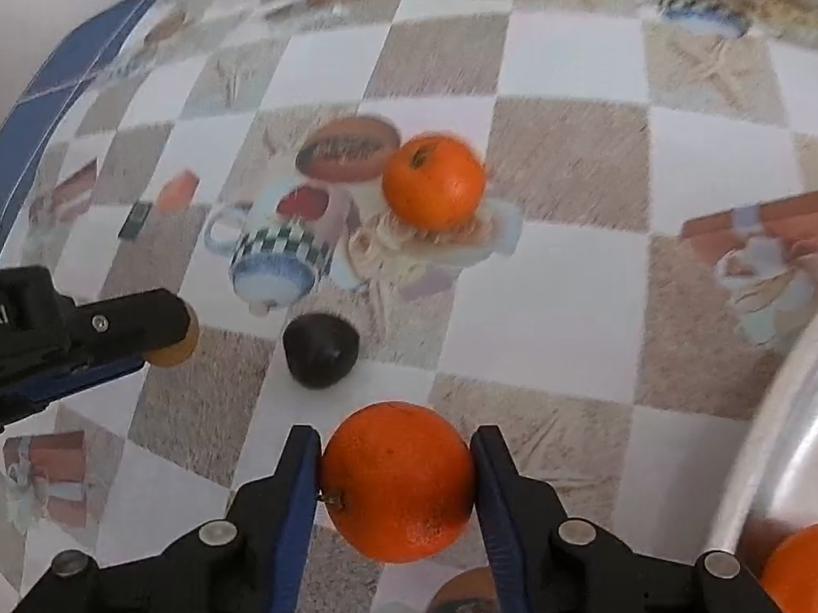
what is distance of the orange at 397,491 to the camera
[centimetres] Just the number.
10.3
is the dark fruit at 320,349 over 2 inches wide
No.
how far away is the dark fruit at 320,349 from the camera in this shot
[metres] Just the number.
0.166
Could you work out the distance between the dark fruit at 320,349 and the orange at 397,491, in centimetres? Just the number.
7.3
